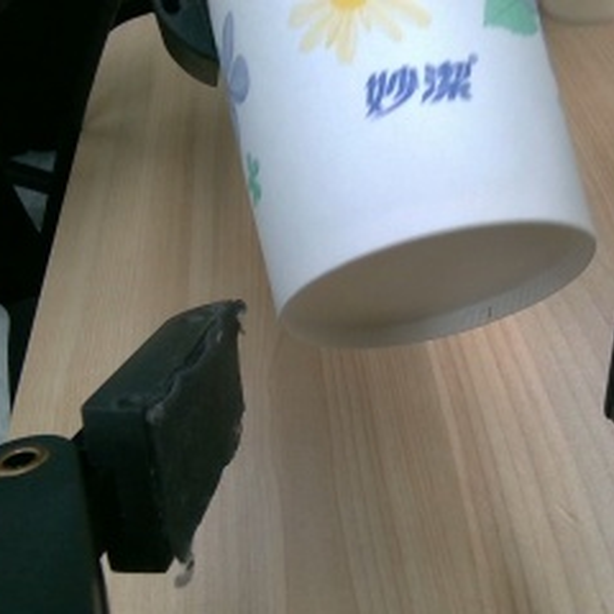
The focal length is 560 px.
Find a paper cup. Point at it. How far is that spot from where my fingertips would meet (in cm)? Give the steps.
Where the fingertips would meet: pixel (424, 339), depth ≈ 11.2 cm
Paper cup: pixel (423, 223), depth ≈ 8.1 cm
Forward = object depth − fingertip depth = 8.1 − 11.2 = -3.1 cm
Right of the fingertips ≈ -0.3 cm
Down from the fingertips ≈ -1.9 cm
Straight-line distance = √(forward² + right² + down²) = √((-3.1)² + (-0.3)² + (-1.9)²) = 3.6 cm
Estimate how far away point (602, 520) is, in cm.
16.7
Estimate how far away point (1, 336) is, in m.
0.31
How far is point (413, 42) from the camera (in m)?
0.08
